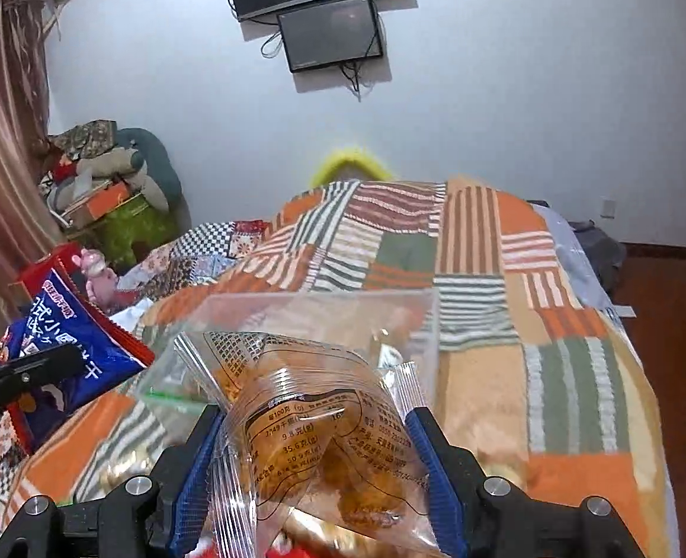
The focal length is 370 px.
Point (257,163): more than 3.5m from the lens or not? Format: JSON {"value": false}
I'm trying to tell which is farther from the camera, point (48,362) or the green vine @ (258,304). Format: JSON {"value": null}
